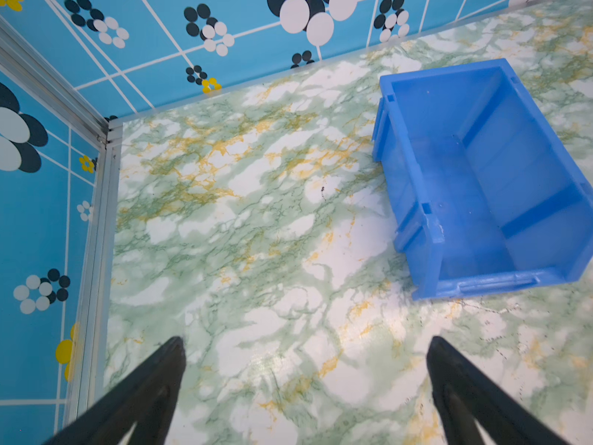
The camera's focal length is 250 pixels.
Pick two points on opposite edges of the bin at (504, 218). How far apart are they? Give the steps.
Physical size ≈ 24.7 cm
Opposite edges: (473, 63), (509, 291)
Size in the image = sqrt((509 - 473)^2 + (291 - 63)^2) = 231 px
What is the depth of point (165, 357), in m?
0.09
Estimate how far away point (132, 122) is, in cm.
47.3
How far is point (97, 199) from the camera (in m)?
0.43
